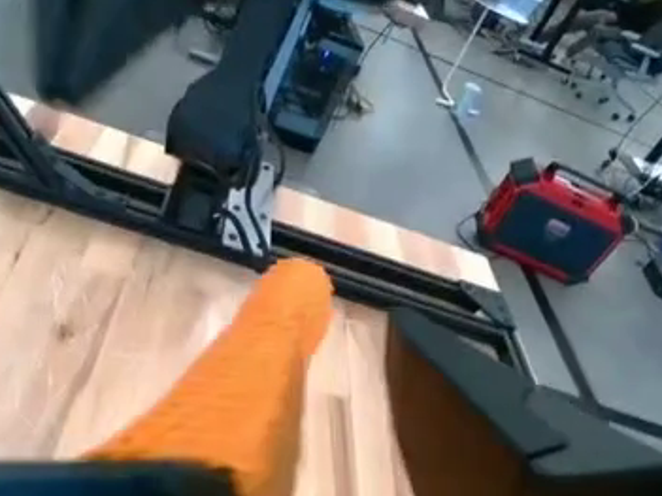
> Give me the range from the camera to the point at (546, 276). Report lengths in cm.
268.4
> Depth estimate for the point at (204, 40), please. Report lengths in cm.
313.5
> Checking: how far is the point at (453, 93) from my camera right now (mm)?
4172
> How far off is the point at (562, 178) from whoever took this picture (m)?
2.517
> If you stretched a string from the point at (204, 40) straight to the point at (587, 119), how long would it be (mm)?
3186
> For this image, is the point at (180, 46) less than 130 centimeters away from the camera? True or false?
False
